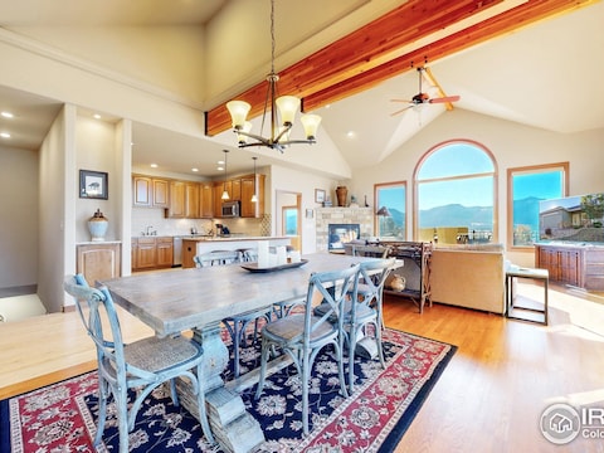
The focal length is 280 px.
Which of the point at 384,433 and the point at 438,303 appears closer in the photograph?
the point at 384,433

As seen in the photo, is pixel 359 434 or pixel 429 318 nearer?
pixel 359 434

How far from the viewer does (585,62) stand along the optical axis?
4.07 meters

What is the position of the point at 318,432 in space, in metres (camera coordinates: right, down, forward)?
(0.09, 1.15, 1.57)

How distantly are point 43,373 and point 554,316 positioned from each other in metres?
5.29

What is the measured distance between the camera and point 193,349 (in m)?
1.53

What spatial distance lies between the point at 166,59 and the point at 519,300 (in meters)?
6.38

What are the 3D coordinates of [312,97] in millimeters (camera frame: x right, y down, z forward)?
(154, -2033, 4456)

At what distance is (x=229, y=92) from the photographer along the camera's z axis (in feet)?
13.7

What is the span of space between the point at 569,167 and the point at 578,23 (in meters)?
3.23

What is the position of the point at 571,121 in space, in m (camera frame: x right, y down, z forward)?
(5.00, -1.95, 5.44)

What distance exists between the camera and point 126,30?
3792mm

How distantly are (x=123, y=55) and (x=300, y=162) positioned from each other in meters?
3.93

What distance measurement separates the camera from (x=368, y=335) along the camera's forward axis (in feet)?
9.23

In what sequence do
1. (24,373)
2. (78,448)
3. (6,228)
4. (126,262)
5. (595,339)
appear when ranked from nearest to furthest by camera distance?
(78,448)
(24,373)
(595,339)
(126,262)
(6,228)

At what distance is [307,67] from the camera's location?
329 cm

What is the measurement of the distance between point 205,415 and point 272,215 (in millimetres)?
5468

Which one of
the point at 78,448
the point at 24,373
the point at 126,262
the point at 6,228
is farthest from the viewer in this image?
the point at 6,228

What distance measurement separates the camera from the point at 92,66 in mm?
3457

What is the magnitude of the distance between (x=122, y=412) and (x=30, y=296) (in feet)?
19.7

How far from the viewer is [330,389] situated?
6.51 feet

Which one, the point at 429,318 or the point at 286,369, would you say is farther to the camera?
the point at 429,318

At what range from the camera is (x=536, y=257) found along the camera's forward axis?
5.84m
